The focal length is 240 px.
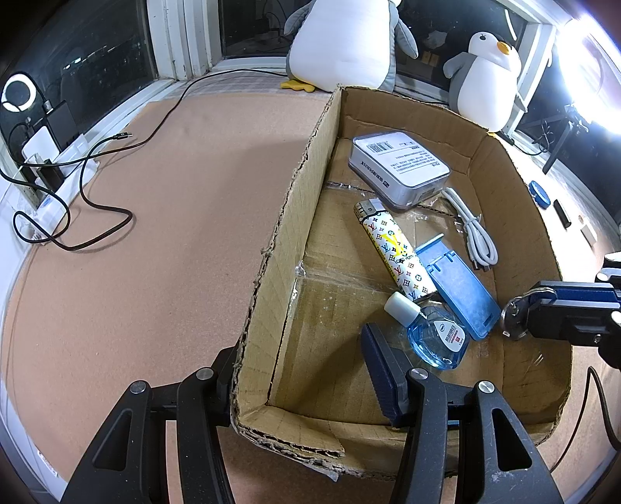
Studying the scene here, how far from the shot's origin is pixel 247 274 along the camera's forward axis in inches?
5.80

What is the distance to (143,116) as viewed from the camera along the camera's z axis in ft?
0.885

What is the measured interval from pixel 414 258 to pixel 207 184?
17.5cm

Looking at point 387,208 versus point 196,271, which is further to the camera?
point 387,208

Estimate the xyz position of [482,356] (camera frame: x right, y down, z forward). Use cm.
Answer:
(11.4, 6.2, 12.1)

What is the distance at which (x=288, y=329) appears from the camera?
4.99 inches

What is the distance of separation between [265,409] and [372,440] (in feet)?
0.184

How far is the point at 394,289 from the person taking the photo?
14.3 cm

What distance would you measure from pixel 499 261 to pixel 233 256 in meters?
0.208

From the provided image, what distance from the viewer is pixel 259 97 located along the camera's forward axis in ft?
0.940

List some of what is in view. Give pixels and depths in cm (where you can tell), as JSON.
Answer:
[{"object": "key ring", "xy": [510, 320]}, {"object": "white cap", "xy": [402, 309], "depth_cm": 11.9}, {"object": "black cable", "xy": [110, 209]}, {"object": "open cardboard box", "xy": [295, 186], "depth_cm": 10.3}, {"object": "white labelled case", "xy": [400, 171], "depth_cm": 15.9}, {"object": "patterned lighter", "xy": [392, 252], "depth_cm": 14.2}]

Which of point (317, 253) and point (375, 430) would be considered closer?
point (375, 430)

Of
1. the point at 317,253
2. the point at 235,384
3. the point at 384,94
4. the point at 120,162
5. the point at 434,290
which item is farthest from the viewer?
the point at 120,162

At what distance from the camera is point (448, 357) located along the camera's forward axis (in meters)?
0.104

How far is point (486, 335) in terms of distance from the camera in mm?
120

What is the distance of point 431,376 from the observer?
72 millimetres

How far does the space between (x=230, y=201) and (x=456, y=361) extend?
0.190 meters

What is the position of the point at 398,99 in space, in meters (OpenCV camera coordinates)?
(0.082, -0.156, 0.177)
